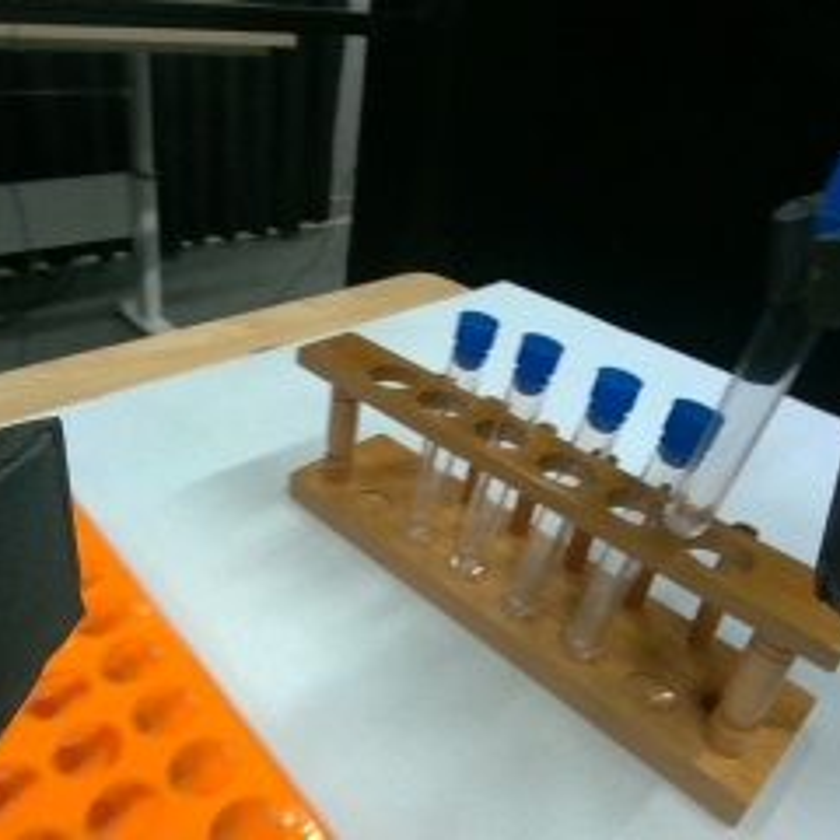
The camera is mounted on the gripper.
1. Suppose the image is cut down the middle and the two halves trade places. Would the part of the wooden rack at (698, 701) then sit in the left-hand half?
Yes.
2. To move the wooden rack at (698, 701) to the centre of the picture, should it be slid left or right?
Left.
